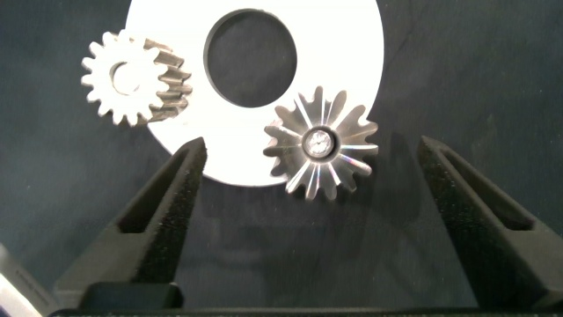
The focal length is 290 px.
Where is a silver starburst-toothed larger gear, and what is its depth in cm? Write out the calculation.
Pixel: (321, 148)
Edge pixels: (277, 164), (372, 122)
Apparent size = √((372 − 277)² + (164 − 122)²) = 104 px
Physical size ≈ 4.4 cm
Depth = focal length × physical size ÷ apparent size = 290 × 4.4 ÷ 104 = 12.3 cm
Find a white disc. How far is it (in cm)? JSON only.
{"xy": [332, 26], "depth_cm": 14.4}
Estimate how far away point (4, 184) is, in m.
0.188
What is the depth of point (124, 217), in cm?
8.1
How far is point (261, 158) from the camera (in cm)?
16.2
